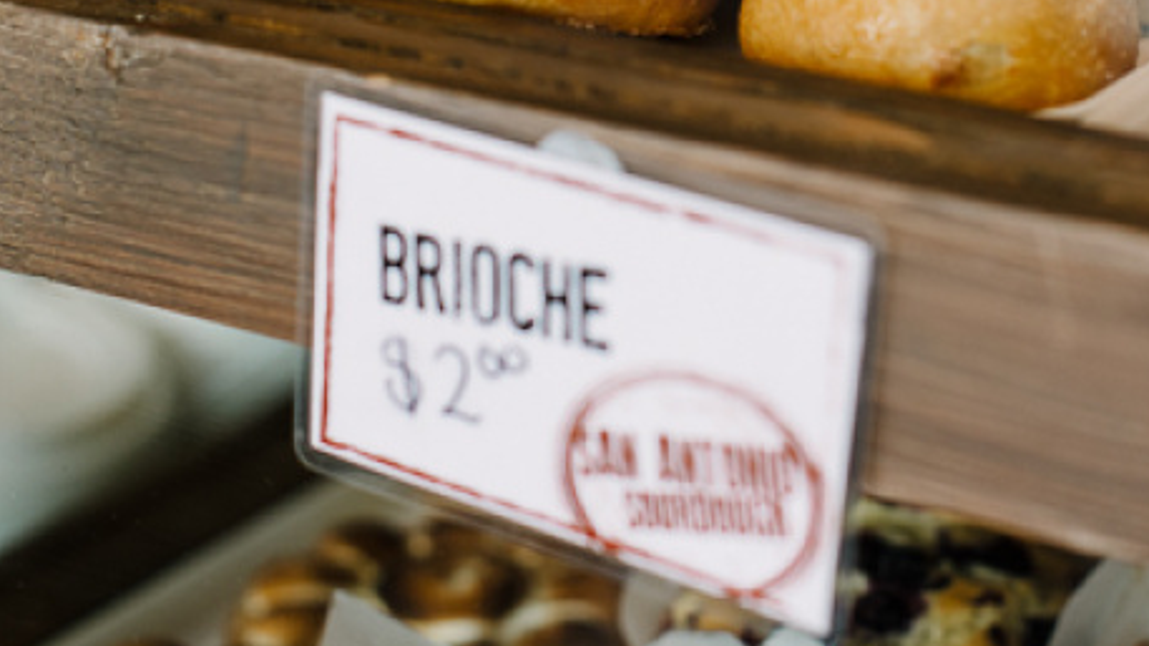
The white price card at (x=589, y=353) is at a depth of 0.405 metres.
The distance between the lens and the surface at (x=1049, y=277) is 0.370 metres.
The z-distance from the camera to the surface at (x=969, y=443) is 0.384 metres.
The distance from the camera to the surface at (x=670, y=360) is 0.397 metres.
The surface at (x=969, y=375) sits 0.381 metres from the camera.
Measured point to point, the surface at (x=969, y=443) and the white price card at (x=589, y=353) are 0.061 metres apart.
